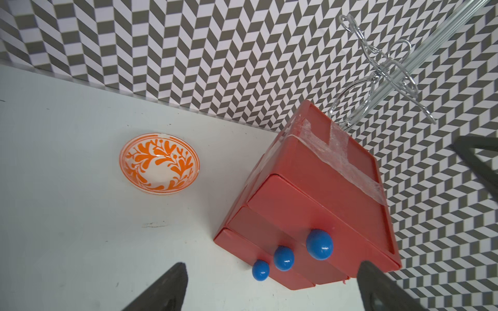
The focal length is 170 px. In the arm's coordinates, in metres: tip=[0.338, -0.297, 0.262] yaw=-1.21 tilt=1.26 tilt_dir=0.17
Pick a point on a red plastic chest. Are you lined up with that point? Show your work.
Red plastic chest: at (296, 197)
Where the gripper would land if lowered straight down: (174, 306)
Offset right in the image ≈ 0.061 m
Offset up in the image ≈ 0.073 m
Image right, in the arm's axes = (cos(yaw), sin(yaw)) = (cos(-1.21), sin(-1.21)) = (0.353, -0.936)
Image up, in the arm's axes = (-sin(yaw), cos(yaw)) = (0.936, 0.353)
Move = offset right × image right + offset up × image up = 0.061 × (0.353, -0.936) + 0.073 × (0.936, 0.353) = (0.090, -0.031) m
Goal = tip + move = (0.338, -0.297) + (0.090, -0.031) = (0.428, -0.328) m
Length of the move = √(0.090² + (-0.031)²) = 0.095 m
Lined up (within 0.02 m)? 0.095 ≥ 0.02, so no
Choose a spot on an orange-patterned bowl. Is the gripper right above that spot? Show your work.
Orange-patterned bowl: at (158, 160)
Where the gripper would land if lowered straight down: (174, 306)
Offset right in the image ≈ -0.096 m
Offset up in the image ≈ 0.201 m
Image right, in the arm's axes = (cos(yaw), sin(yaw)) = (cos(-1.21), sin(-1.21)) = (0.353, -0.936)
Image up, in the arm's axes = (-sin(yaw), cos(yaw)) = (0.936, 0.353)
Move = offset right × image right + offset up × image up = -0.096 × (0.353, -0.936) + 0.201 × (0.936, 0.353) = (0.154, 0.161) m
Goal = tip + move = (0.338, -0.297) + (0.154, 0.161) = (0.492, -0.136) m
Length of the move = √(0.154² + 0.161²) = 0.223 m
Lined up (within 0.02 m)? 0.223 ≥ 0.02, so no
